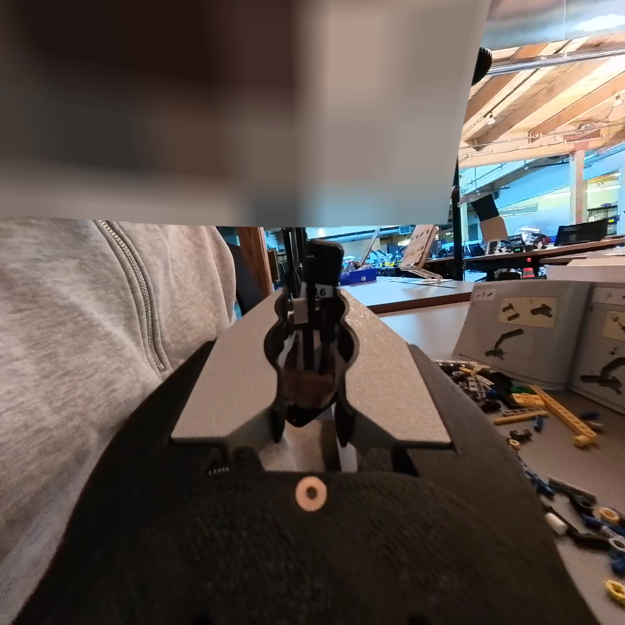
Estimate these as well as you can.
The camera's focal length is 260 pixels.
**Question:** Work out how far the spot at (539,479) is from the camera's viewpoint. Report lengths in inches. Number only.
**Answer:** 7.6

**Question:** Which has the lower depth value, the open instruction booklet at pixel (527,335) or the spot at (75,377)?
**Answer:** spot at (75,377)

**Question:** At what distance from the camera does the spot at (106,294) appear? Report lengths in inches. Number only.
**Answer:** 6.4

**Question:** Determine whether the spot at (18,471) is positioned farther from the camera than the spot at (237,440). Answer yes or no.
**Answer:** Yes.

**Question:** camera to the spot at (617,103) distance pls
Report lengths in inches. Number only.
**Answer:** 173.8

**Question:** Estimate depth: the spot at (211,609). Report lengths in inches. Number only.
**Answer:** 1.5

